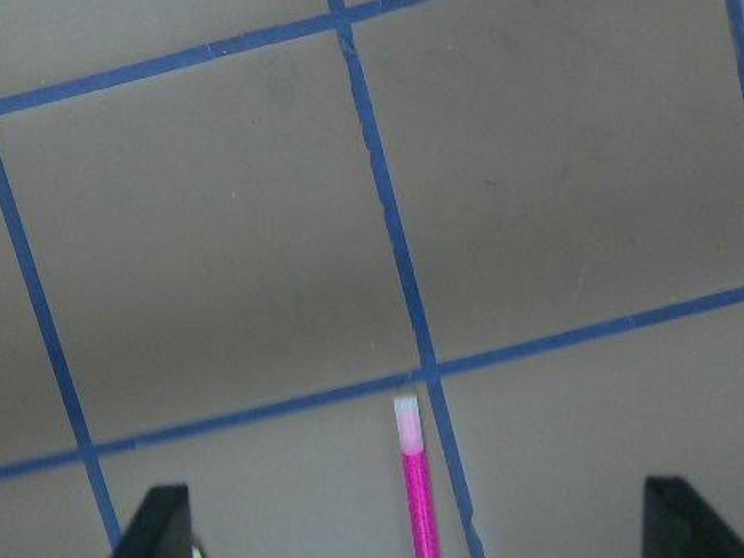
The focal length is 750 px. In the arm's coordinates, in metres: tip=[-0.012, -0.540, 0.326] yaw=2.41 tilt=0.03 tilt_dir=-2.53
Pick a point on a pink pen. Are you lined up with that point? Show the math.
Pink pen: at (406, 406)
Going straight down, the gripper lands at: (374, 275)
Error right in the image ≈ 0.020 m
Error up in the image ≈ -0.088 m
Image right, in the arm's axes = (cos(yaw), sin(yaw)) = (cos(2.41), sin(2.41)) = (-0.744, 0.668)
Image up, in the arm's axes = (-sin(yaw), cos(yaw)) = (-0.668, -0.744)
Move = error right * image right + error up * image up = 0.020 * (-0.744, 0.668) + (-0.088) * (-0.668, -0.744) = (0.044, 0.079) m
New position = tip + move = (-0.012, -0.540) + (0.044, 0.079) = (0.032, -0.461) m
Distance to move = sqrt(0.044^2 + 0.079^2) = 0.090 m
Lined up (within 0.02 m)? 0.090 >= 0.02, so no
